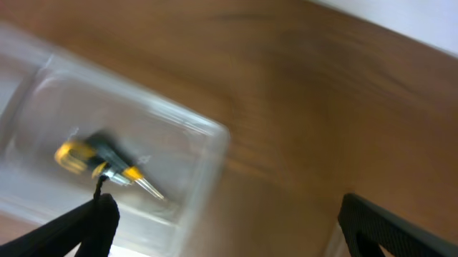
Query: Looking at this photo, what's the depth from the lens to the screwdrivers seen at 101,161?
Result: About 364 mm.
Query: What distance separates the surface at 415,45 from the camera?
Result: Its depth is about 454 mm.
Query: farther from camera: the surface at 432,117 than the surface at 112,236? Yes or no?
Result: yes
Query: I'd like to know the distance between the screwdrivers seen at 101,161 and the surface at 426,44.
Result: I get 639 mm.
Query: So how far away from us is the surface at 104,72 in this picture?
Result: Depth: 378 mm.
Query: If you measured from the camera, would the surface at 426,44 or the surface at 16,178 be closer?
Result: The surface at 16,178 is closer.
